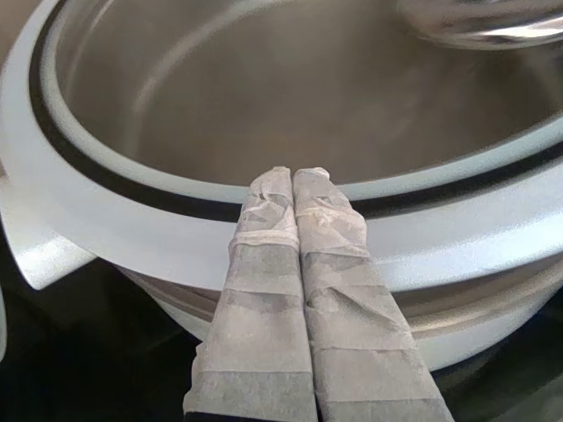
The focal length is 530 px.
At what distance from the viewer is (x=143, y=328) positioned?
331 millimetres

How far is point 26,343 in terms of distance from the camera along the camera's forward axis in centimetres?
33.3

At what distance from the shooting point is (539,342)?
1.047ft

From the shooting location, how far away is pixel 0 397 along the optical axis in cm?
31.7

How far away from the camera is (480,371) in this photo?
31.2 cm

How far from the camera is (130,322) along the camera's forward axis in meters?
0.333

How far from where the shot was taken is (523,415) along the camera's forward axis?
0.298m

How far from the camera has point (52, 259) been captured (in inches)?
10.19
